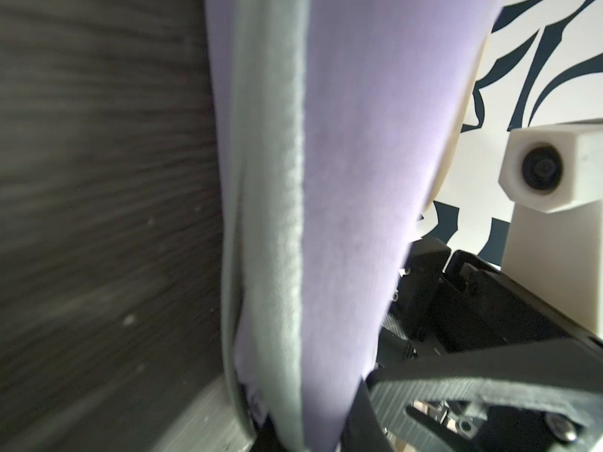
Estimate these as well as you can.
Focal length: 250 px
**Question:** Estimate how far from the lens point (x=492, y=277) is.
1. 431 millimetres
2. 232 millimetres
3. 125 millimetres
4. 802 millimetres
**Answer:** 3

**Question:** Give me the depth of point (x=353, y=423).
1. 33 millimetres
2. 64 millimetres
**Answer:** 2

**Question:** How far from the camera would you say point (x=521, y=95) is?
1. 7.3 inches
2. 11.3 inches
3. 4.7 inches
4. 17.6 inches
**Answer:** 4

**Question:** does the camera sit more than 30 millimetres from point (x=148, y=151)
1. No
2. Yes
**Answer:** 2

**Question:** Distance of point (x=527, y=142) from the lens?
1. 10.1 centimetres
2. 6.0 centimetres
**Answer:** 1

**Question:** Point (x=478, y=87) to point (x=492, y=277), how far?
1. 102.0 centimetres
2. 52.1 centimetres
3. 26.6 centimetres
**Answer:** 2

